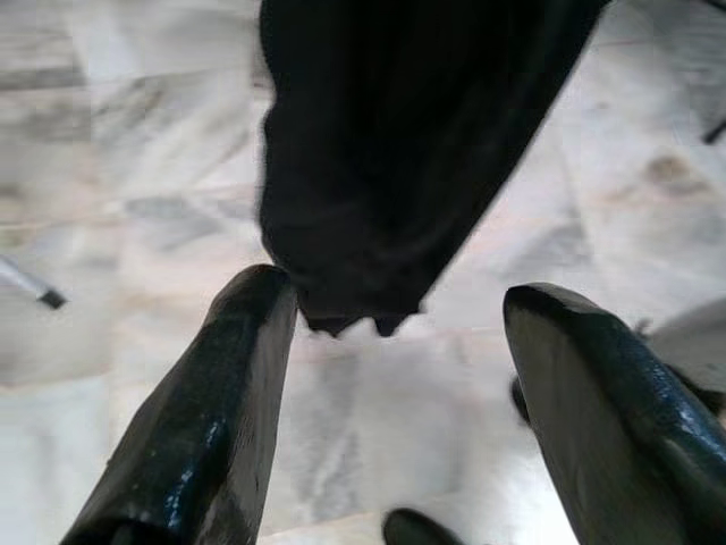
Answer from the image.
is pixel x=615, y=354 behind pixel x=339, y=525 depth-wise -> no
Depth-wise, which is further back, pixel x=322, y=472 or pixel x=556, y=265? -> pixel x=556, y=265
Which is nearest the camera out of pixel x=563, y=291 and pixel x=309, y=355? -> pixel x=563, y=291
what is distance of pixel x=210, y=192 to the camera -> 34.4 inches
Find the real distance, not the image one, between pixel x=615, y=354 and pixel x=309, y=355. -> 28.3 inches
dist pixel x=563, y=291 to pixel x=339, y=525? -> 26.8 inches
